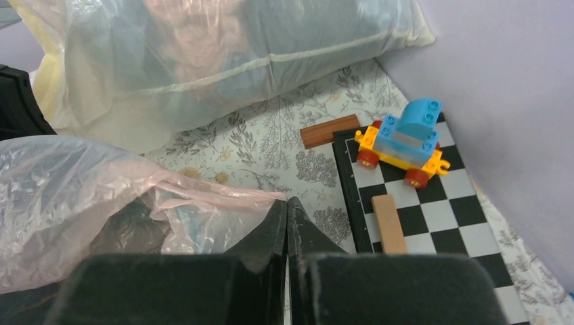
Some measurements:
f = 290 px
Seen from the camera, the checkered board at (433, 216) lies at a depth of 0.359 m.
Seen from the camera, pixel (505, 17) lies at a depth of 0.261 m.
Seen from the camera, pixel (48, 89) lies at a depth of 0.328 m.
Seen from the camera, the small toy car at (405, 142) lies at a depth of 0.323 m.
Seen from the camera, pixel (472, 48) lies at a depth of 0.309 m.
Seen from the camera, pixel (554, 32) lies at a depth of 0.232 m.
